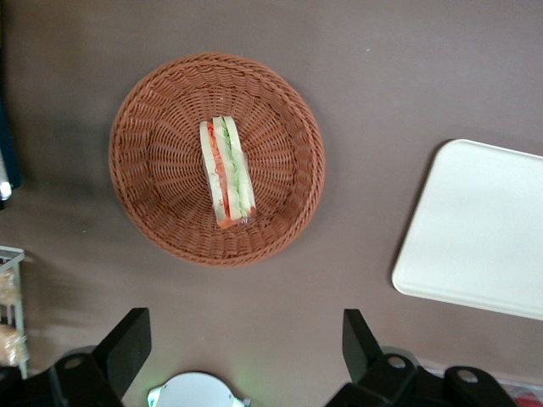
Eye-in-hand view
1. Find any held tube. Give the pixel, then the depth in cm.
no held tube in this image
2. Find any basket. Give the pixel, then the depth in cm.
(288, 144), 47.5 cm
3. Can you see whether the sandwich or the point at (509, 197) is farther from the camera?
the point at (509, 197)
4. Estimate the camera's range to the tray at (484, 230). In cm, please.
approximately 52.4 cm
